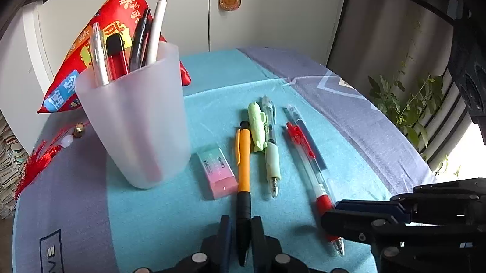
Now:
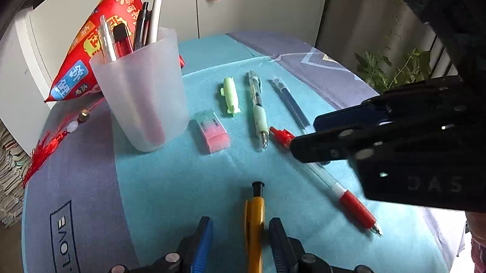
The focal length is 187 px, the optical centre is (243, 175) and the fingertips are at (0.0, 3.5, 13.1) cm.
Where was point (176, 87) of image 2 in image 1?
[176, 118]
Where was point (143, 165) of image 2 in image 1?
[138, 204]
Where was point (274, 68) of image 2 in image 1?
[288, 94]
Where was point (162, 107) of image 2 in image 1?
[159, 140]
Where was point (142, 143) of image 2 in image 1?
[137, 179]
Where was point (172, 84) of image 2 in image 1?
[172, 113]
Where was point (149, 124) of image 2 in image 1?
[144, 159]
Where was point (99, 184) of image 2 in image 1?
[89, 218]
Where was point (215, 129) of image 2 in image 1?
[220, 171]
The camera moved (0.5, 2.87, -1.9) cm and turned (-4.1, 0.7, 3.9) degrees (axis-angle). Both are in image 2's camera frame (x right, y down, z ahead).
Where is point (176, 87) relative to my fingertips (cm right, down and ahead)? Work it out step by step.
Same point in image 1: (176, 118)
Lens distortion: too large to triangulate
Estimated depth ≈ 13.2 cm
Right of the camera ≈ -5.4 cm
Down from the camera ≈ -7.1 cm
From the fingertips = (right, down, depth) − fingertips = (-5.4, -7.1, 13.2) − (0.0, 3.5, 13.1) = (-5.4, -10.6, 0.1) cm
Would the fingertips close on that exact spot? no
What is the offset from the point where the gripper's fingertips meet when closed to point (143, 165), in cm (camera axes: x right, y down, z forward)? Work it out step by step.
Same point in image 1: (138, 204)
Lens distortion: too large to triangulate
Estimated depth ≈ 15.0 cm
Right of the camera ≈ -8.9 cm
Down from the camera ≈ -0.9 cm
From the fingertips = (right, down, depth) − fingertips = (-8.9, -0.9, 15.0) − (0.0, 3.5, 13.1) = (-8.9, -4.4, 1.9) cm
Would the fingertips close on that exact spot? no
